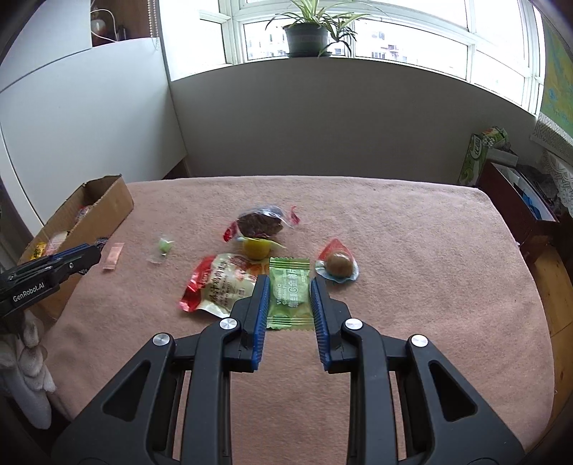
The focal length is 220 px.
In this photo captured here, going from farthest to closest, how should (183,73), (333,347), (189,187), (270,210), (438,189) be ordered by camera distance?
1. (183,73)
2. (189,187)
3. (438,189)
4. (270,210)
5. (333,347)

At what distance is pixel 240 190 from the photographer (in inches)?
12.41

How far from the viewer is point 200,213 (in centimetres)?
28.5

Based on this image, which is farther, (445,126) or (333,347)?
(445,126)

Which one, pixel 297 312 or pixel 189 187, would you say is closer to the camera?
pixel 297 312

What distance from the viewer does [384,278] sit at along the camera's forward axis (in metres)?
0.189

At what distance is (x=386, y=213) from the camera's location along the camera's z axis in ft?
0.831

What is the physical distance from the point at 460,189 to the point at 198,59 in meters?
1.053

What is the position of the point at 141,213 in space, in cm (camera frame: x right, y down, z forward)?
(-23.4, -2.1, 30.0)

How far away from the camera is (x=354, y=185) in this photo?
301 millimetres

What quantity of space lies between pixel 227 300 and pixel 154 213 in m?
0.209

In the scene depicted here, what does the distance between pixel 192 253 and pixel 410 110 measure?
723 mm

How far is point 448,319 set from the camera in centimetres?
14.4

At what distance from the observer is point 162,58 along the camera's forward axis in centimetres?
51.7

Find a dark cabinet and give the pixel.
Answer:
(516, 207)

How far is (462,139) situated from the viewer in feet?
1.855

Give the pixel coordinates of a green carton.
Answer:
(481, 152)

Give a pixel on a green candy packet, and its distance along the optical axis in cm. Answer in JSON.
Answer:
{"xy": [289, 293], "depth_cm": 11.3}

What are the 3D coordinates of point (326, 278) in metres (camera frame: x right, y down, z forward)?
(0.035, 0.047, 0.192)

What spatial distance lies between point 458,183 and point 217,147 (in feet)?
3.133
